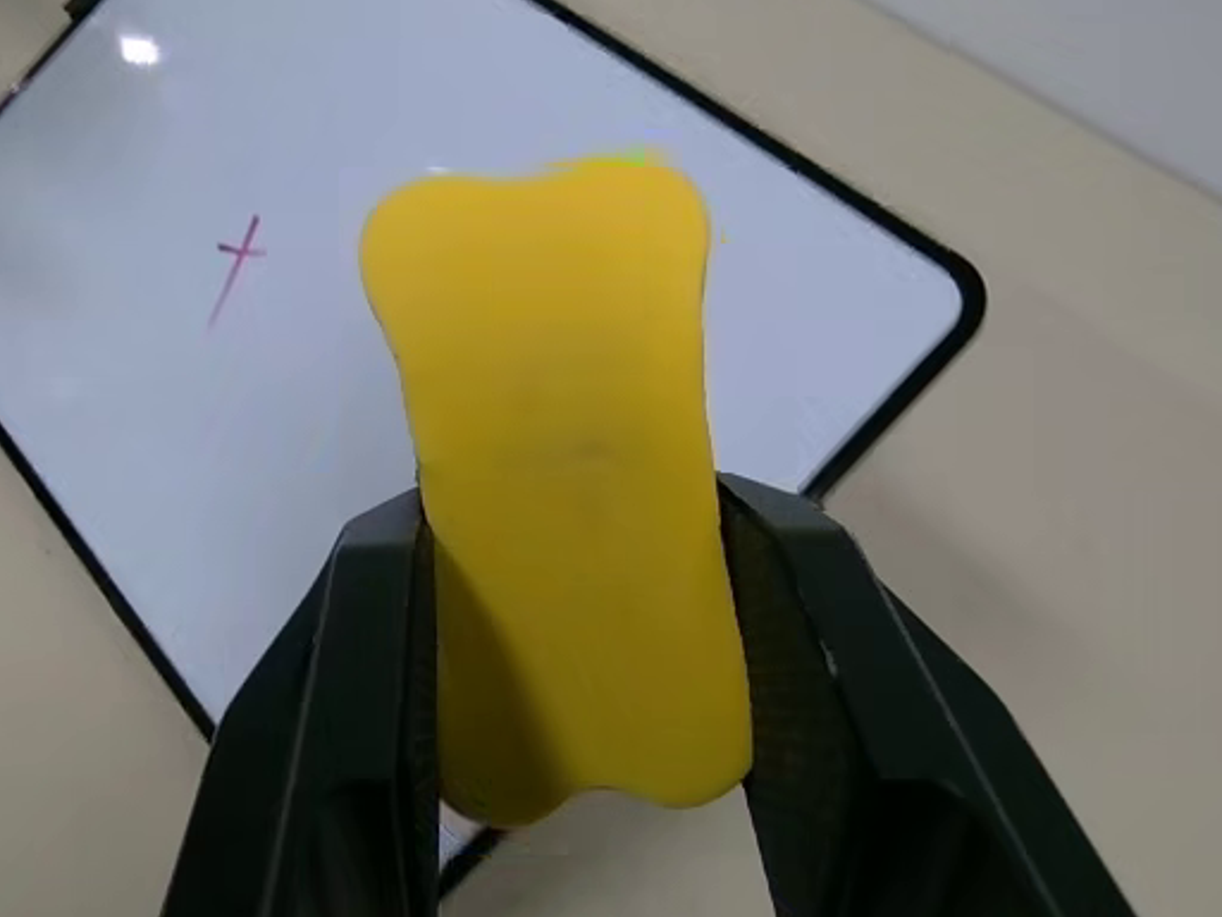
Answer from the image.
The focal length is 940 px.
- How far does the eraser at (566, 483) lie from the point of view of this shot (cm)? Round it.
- About 9 centimeters.
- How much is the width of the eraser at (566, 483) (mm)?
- About 27 millimeters.
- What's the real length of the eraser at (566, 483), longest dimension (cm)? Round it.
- About 6 centimeters.
